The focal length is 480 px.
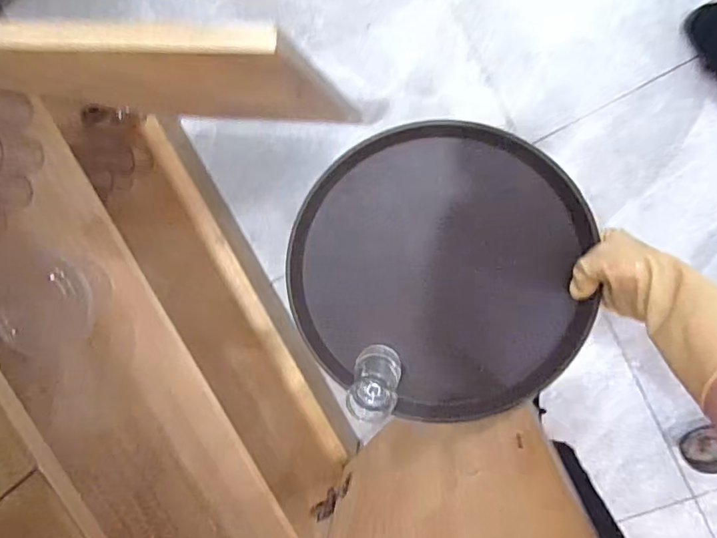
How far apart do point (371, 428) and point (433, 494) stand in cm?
45.1

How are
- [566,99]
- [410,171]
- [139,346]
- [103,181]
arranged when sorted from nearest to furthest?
[410,171], [139,346], [103,181], [566,99]

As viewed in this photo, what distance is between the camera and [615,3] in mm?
873

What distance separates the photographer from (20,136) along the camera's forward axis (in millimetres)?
593

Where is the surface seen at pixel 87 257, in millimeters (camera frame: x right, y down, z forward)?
(-365, -15, 619)

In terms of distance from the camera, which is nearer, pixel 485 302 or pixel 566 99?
pixel 485 302

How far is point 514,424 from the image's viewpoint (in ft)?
1.86

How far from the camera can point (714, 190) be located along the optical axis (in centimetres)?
89.3

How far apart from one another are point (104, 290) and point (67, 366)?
130 mm

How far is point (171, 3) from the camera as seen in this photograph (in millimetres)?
928

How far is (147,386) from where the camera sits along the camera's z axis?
665mm

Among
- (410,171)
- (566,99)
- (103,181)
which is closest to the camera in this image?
(410,171)

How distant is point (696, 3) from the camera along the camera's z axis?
84.1 cm

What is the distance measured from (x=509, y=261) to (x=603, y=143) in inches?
19.53

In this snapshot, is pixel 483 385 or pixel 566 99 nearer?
pixel 483 385

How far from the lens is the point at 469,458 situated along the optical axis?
0.59m

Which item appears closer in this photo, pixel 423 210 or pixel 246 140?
pixel 423 210

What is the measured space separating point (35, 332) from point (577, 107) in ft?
3.13

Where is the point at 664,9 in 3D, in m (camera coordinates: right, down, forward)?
(0.524, -0.446, 0.857)

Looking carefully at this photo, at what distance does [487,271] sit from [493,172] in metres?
0.11

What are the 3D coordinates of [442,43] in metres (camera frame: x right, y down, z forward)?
(0.149, -0.405, 0.872)

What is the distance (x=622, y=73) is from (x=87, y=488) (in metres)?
1.12

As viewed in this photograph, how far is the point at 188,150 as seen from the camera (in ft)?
2.97
